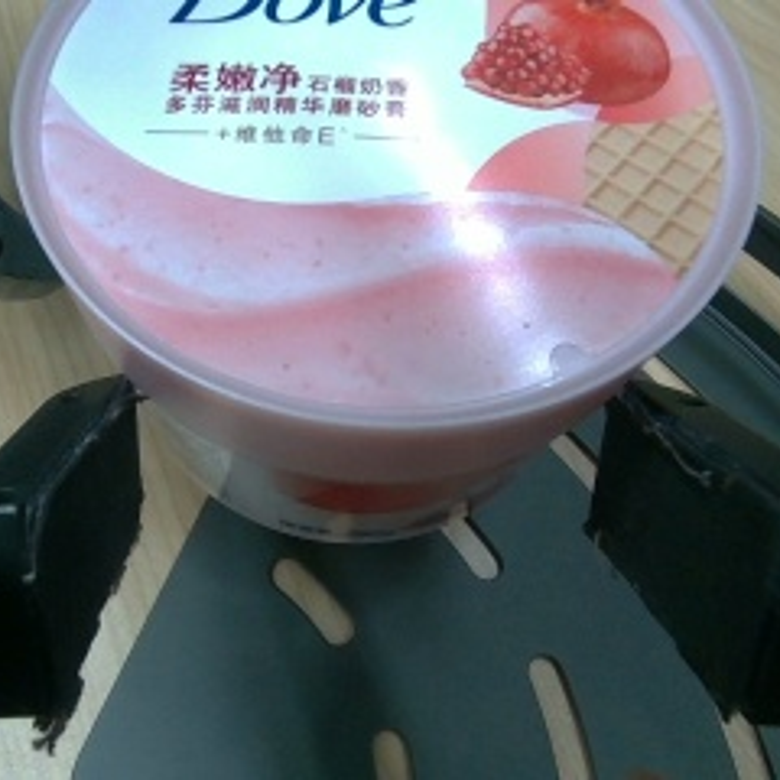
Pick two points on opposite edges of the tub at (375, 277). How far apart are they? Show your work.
Real size ≈ 6.5 cm
Edges: (60, 271), (726, 271)
Size in the image = 726 - 60 = 666 px
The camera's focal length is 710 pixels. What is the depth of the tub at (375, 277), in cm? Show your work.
Depth = focal length * real size / size in the image = 710 * 6.5 / 666 = 6.9 cm
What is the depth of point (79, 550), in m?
0.07
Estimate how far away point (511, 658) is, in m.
0.17
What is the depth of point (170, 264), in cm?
7.0
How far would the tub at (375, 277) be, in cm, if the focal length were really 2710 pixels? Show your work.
Depth = focal length * real size / size in the image = 2710 * 6.5 / 666 = 26.4 cm
